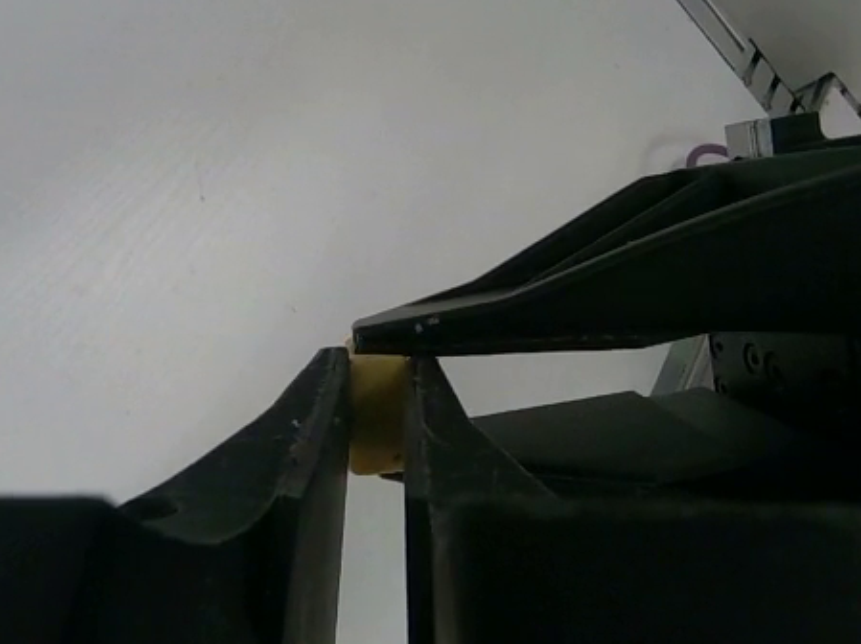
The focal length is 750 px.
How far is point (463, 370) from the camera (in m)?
0.410
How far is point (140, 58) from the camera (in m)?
0.351
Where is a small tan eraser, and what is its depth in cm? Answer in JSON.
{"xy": [378, 422], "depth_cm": 14.2}
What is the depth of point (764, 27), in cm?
68.9
